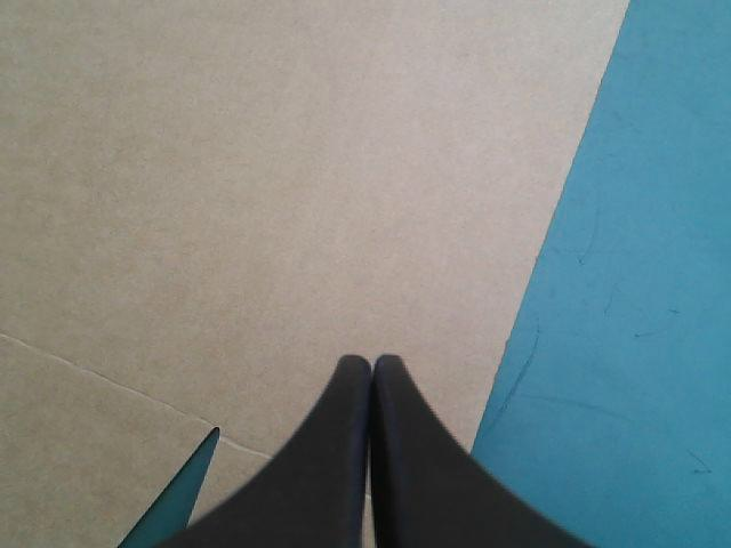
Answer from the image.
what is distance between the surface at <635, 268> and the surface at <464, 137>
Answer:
Approximately 9.2 cm
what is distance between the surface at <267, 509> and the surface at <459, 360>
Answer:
Approximately 17.9 cm
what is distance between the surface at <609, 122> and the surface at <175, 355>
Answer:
Approximately 21.5 cm
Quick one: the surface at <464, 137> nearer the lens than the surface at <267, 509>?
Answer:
No
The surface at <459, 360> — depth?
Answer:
Approximately 23.7 cm
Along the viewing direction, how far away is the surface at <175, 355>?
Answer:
Approximately 24.1 cm
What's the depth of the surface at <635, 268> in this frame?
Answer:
Approximately 24.1 cm
